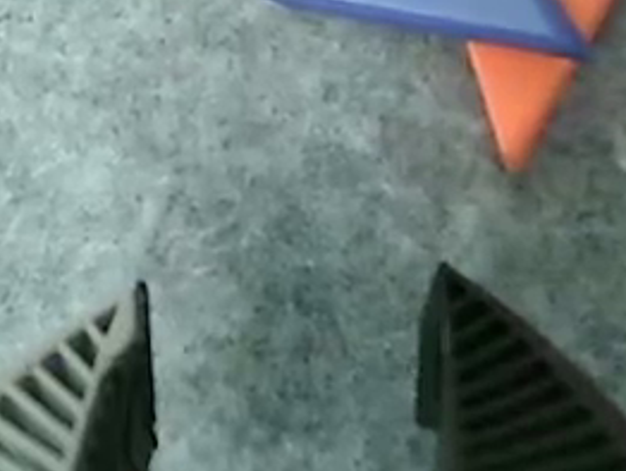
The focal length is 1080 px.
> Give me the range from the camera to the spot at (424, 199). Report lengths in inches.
6.0 in
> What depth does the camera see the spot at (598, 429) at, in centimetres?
10.2 cm
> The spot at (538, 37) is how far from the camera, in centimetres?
14.2 cm
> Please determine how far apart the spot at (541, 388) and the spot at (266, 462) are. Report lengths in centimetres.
5.6 cm
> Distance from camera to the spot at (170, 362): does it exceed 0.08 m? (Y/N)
Y
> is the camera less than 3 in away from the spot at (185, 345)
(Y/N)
N
